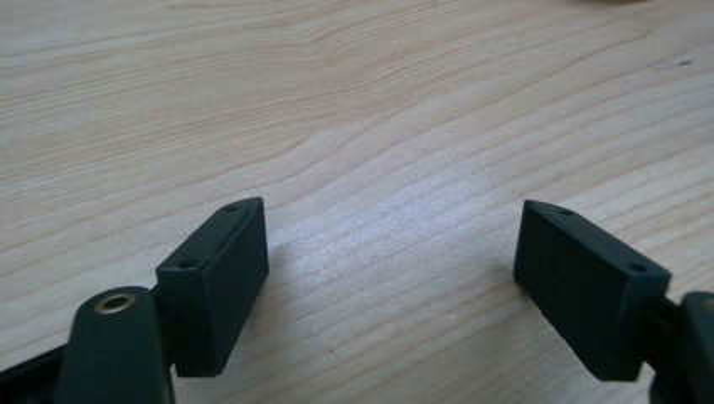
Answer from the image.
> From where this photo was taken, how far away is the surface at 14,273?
0.104 metres
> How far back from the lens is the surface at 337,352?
0.095 metres
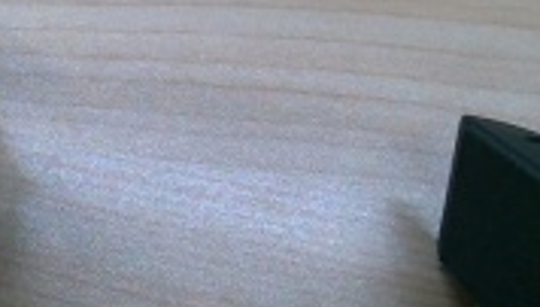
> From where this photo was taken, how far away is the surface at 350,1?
0.128 metres
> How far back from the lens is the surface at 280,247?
0.105 metres
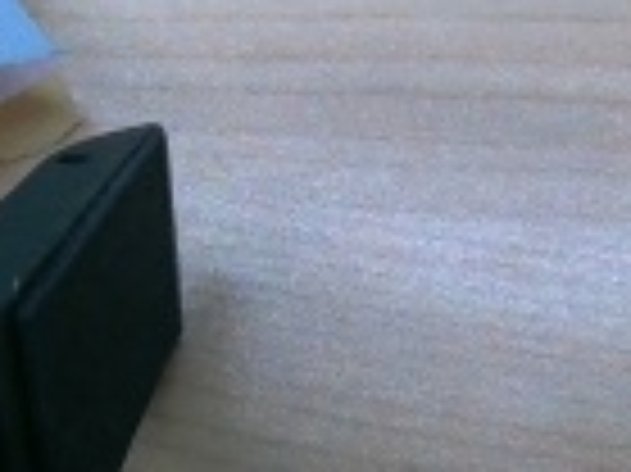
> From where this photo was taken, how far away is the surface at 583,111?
0.111 metres
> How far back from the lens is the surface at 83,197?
0.078 metres
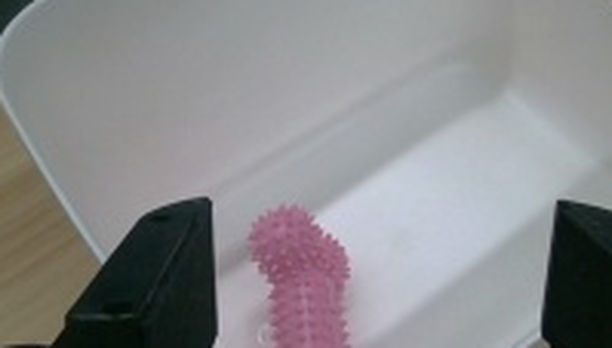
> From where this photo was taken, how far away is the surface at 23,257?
0.332 metres
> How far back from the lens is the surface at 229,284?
0.317 metres
